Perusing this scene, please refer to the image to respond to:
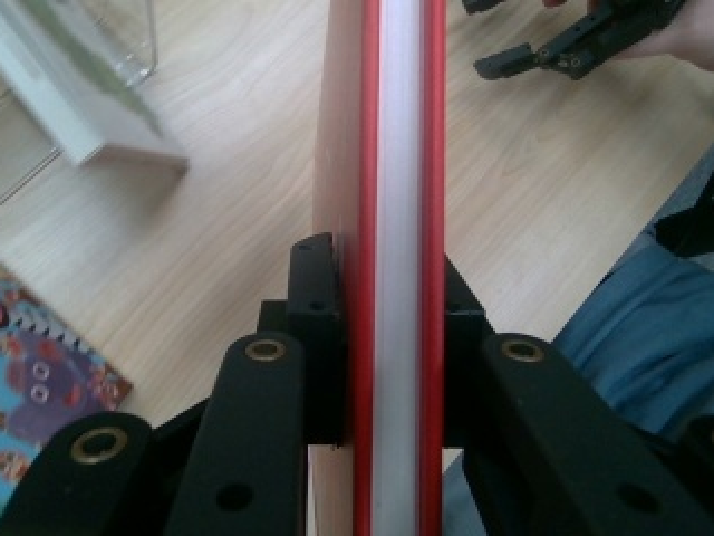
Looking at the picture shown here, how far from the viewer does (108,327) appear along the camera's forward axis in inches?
11.80

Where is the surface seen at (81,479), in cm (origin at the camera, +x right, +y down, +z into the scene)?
(-3.1, 2.4, 5.1)

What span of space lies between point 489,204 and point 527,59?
108mm

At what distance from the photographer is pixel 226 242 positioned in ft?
1.074

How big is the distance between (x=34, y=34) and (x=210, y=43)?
0.160 meters

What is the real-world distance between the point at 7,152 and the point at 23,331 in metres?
0.117

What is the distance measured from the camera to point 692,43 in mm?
343

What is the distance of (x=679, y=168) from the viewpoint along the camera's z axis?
1.522ft

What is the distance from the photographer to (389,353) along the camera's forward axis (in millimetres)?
72

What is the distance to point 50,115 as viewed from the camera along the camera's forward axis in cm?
18.2

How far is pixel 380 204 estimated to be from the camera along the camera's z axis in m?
0.072

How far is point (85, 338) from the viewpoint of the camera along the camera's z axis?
295mm

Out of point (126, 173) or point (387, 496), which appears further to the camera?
point (126, 173)

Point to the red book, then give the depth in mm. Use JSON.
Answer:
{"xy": [396, 168], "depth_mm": 73}

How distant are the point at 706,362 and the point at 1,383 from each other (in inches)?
18.80

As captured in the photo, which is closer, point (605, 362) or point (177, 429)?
point (177, 429)

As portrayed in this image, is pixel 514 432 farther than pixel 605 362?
No

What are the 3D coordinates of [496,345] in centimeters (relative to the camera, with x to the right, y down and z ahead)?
(2.2, 1.2, 7.9)
